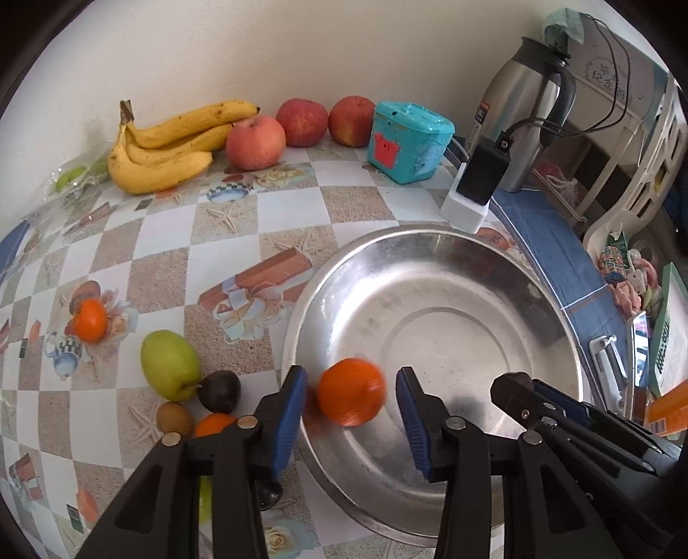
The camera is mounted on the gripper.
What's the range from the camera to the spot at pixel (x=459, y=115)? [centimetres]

39.2

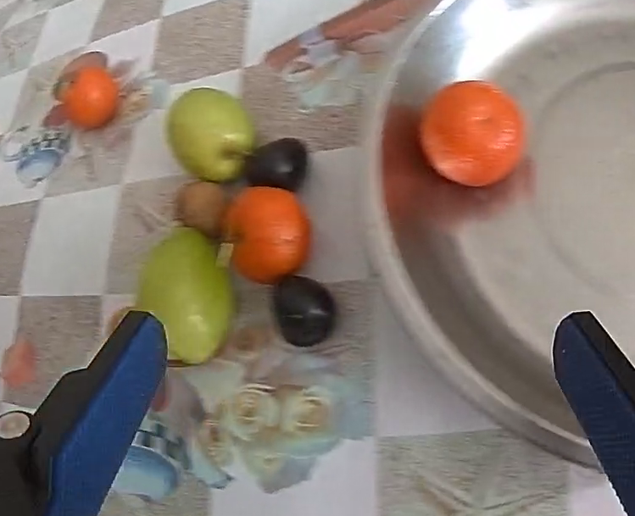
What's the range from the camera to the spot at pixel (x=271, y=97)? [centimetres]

25.0

